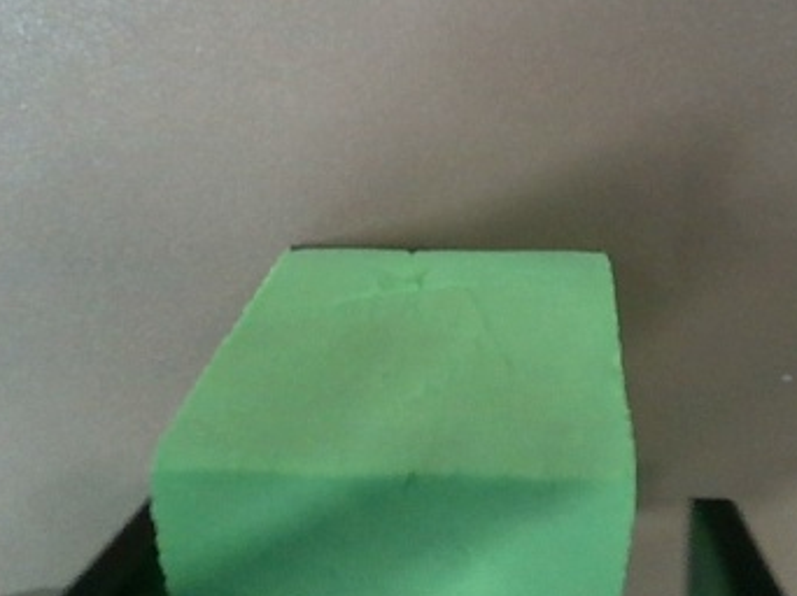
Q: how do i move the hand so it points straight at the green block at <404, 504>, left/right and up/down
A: Left 0.1 cm, up 3.3 cm.
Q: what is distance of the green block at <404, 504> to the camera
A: 10.6 cm.
